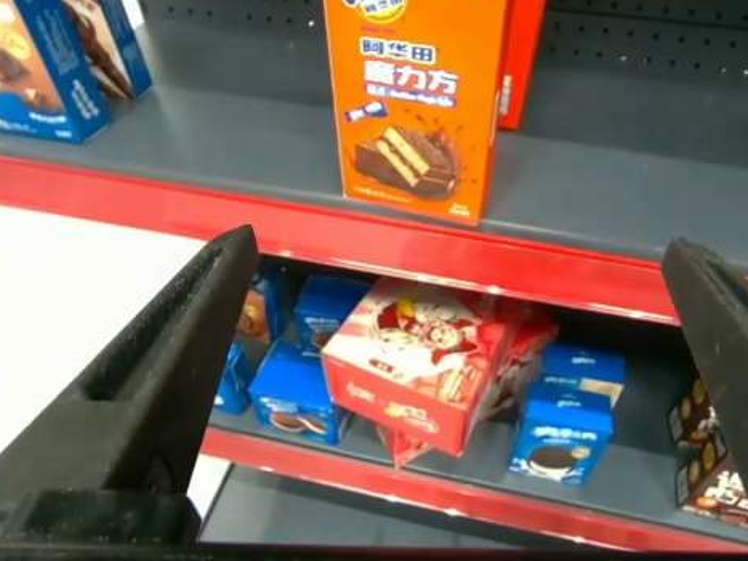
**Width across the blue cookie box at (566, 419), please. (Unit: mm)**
Looks like 97 mm.

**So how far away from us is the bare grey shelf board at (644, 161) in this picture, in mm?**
The bare grey shelf board at (644, 161) sits about 429 mm away.

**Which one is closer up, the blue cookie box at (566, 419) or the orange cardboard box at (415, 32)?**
The orange cardboard box is closest.

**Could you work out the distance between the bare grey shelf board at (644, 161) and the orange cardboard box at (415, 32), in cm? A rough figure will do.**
approx 25 cm

